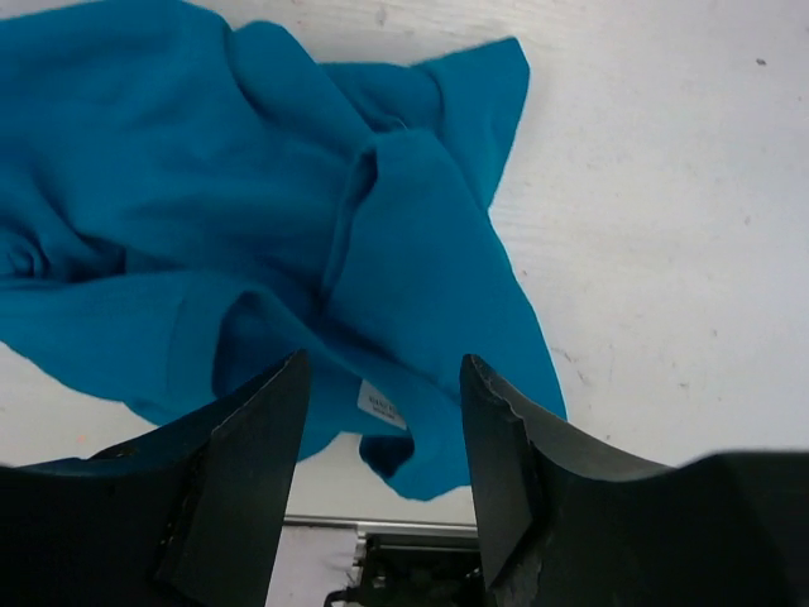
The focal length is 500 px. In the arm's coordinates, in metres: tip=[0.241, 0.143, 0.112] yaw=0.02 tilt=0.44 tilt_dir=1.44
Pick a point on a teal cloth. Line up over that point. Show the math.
Teal cloth: pixel (225, 202)
Spot straight below the gripper: (380, 309)
Offset right in the picture ≈ -0.052 m
Offset up in the picture ≈ 0.040 m
Picture right, in the arm's axes = (cos(yaw), sin(yaw)) = (cos(0.02), sin(0.02)) = (1.000, 0.020)
Picture up, in the arm's axes = (-sin(yaw), cos(yaw)) = (-0.020, 1.000)
Move = offset right × picture right + offset up × picture up = -0.052 × (1.000, 0.020) + 0.040 × (-0.020, 1.000) = (-0.053, 0.039) m
New position = tip + move = (0.241, 0.143) + (-0.053, 0.039) = (0.188, 0.182) m
Length of the move = √((-0.053)² + 0.039²) = 0.066 m
Lined up to begin with (within 0.02 m)? 0.066 ≥ 0.02, so no
